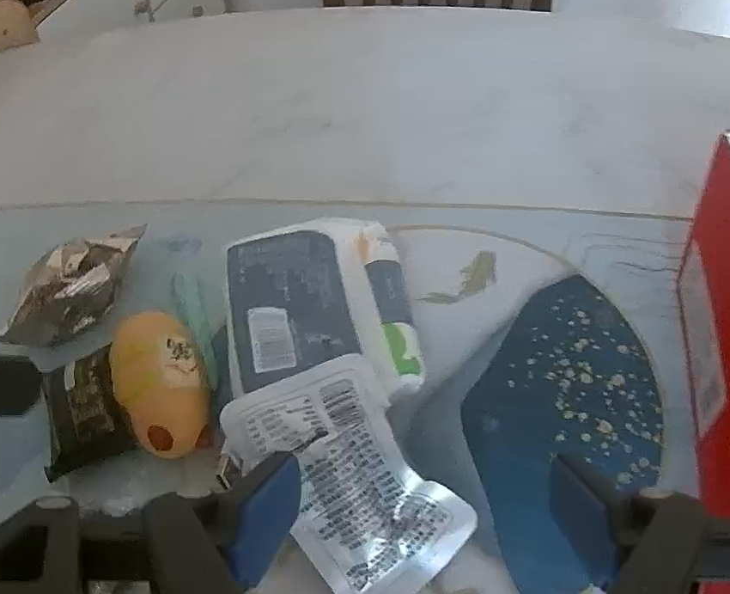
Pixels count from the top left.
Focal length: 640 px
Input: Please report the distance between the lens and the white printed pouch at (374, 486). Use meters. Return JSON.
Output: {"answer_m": 0.253}
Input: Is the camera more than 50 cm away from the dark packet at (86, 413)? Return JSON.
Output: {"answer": false}
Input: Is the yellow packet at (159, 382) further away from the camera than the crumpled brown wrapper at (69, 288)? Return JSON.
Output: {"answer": false}
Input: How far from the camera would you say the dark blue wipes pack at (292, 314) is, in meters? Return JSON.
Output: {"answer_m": 0.301}
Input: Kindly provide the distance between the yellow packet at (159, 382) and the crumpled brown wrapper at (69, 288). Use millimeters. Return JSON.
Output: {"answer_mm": 103}
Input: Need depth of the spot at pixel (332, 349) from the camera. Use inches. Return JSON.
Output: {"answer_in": 11.4}
